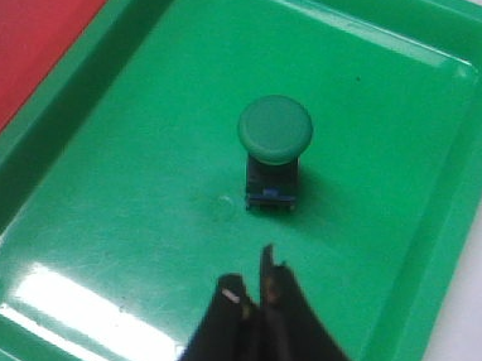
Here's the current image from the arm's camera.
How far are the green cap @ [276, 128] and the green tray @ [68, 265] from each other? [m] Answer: 0.146 metres
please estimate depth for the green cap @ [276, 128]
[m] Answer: 0.311 metres
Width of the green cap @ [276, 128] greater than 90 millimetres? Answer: No
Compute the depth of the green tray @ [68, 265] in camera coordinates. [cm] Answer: 35.4 centimetres
